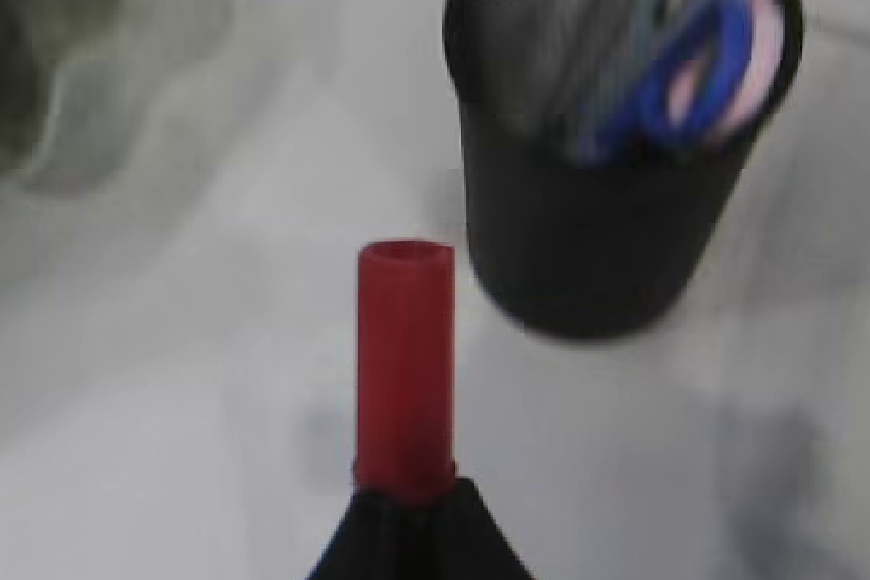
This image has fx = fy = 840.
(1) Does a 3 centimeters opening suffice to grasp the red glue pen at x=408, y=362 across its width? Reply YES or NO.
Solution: YES
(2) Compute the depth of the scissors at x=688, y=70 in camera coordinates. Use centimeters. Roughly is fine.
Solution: 20 centimeters
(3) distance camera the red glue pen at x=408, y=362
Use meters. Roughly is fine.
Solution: 0.10 meters
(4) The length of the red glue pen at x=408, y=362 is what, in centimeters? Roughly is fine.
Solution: 3 centimeters
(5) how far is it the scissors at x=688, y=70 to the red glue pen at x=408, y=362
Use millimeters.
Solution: 135 millimeters
